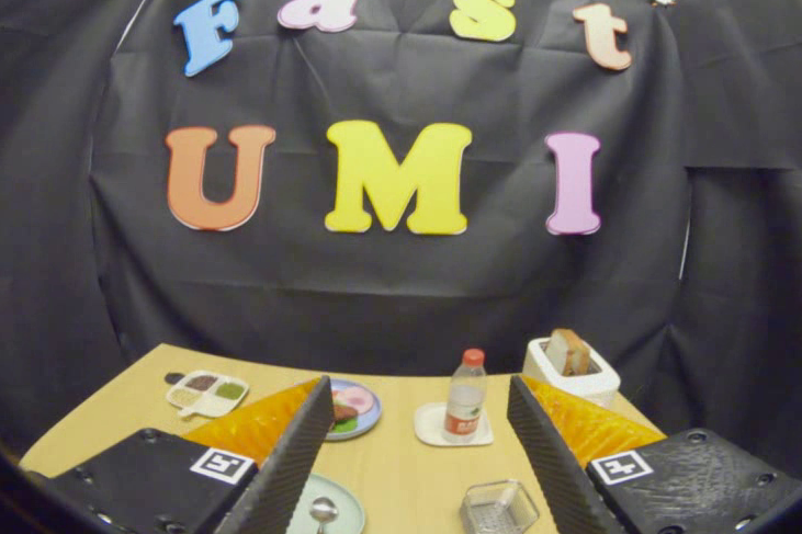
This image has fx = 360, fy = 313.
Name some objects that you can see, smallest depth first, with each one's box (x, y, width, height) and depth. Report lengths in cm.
plastic bottle: [443, 349, 44, 94], 47.4 cm
bread slice: [545, 328, 46, 48], 51.9 cm
white divided sauce dish: [166, 371, 83, 47], 53.6 cm
white tray: [414, 402, 80, 45], 57.1 cm
orange letter: [165, 125, 110, 106], 79.2 cm
orange letter: [573, 3, 59, 67], 84.0 cm
yellow letter: [325, 121, 148, 114], 84.6 cm

